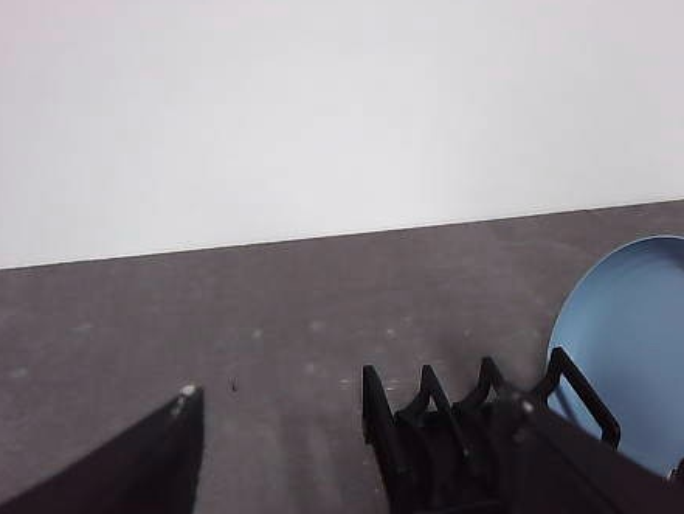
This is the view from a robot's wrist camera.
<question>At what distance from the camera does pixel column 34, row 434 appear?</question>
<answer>0.630 meters</answer>
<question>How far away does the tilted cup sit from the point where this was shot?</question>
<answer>not in this picture</answer>
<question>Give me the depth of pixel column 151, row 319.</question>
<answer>0.779 meters</answer>
